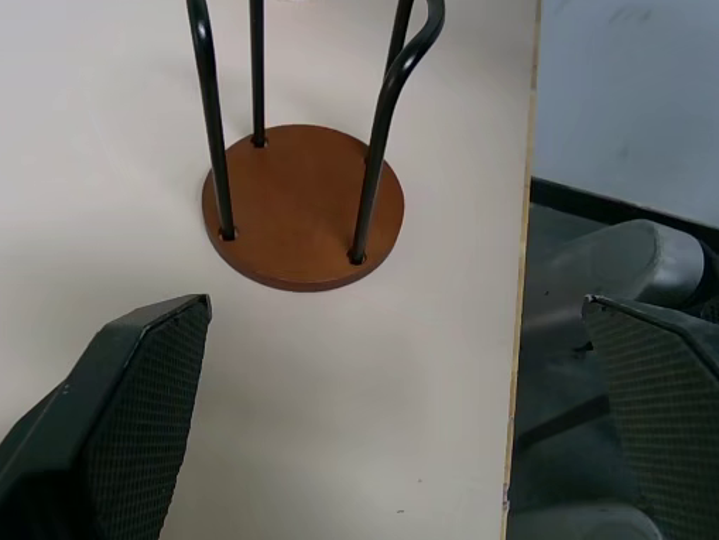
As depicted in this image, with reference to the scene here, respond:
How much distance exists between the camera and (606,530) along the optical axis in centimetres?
36.0

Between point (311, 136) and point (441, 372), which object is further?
point (311, 136)

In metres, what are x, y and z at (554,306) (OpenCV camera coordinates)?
(0.165, 0.031, 0.479)

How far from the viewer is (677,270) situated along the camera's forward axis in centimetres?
41.9

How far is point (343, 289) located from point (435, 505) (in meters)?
0.106

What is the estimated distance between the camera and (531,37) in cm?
39.7

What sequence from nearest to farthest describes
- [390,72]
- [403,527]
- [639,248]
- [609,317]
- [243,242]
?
[609,317]
[390,72]
[403,527]
[243,242]
[639,248]

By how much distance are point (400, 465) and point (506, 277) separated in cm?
11.3

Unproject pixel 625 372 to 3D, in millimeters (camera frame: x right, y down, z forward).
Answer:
(44, 17, 93)

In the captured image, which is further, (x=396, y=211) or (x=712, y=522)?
(x=396, y=211)

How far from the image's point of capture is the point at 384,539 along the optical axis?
22.1 centimetres

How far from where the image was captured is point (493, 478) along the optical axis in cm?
24.1

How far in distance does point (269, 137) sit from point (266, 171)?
24mm

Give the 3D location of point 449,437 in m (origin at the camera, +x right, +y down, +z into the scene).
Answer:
(0.040, 0.074, 0.246)

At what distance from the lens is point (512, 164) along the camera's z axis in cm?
33.3

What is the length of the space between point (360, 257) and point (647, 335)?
0.192 metres

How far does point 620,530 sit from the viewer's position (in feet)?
1.162

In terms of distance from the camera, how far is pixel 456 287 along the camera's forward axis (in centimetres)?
28.4

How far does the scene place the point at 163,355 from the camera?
0.259 ft

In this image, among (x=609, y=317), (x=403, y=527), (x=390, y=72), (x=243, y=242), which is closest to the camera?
(x=609, y=317)

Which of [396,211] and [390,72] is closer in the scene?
[390,72]

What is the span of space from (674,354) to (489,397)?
0.187 m

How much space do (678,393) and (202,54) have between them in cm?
16.7
